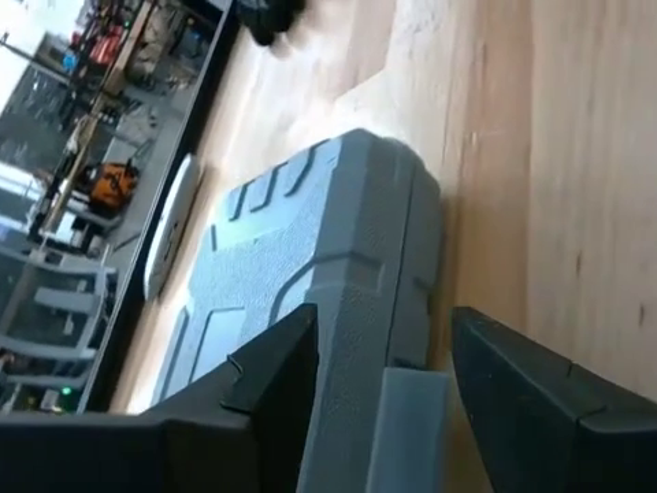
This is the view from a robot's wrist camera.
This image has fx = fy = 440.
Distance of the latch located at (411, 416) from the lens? about 11.6 centimeters
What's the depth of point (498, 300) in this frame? about 12.6 centimeters
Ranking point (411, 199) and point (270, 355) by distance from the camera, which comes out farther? point (411, 199)
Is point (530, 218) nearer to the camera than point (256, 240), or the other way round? point (530, 218)
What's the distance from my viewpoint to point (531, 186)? about 12.9 centimeters
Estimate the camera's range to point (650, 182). about 10.3 centimeters
